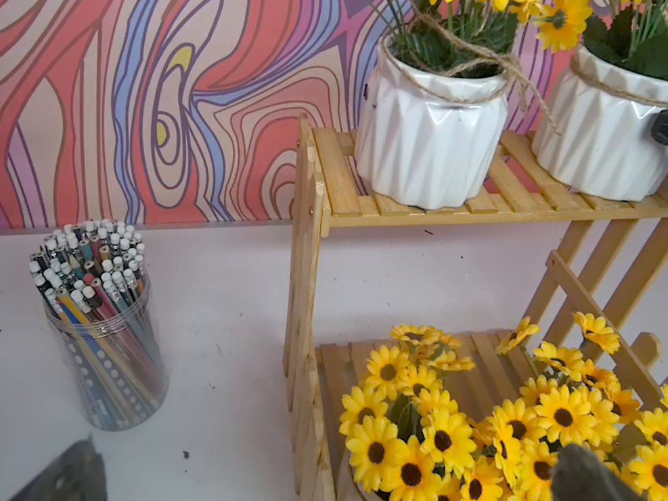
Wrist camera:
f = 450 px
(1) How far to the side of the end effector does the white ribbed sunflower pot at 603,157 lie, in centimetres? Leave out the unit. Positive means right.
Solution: 19.3
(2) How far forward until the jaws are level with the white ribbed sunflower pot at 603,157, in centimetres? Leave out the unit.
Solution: 22.7
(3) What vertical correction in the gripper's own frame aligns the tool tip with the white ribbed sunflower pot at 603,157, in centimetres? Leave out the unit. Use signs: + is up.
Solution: -2.0
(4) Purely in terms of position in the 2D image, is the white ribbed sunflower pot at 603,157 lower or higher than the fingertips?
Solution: higher
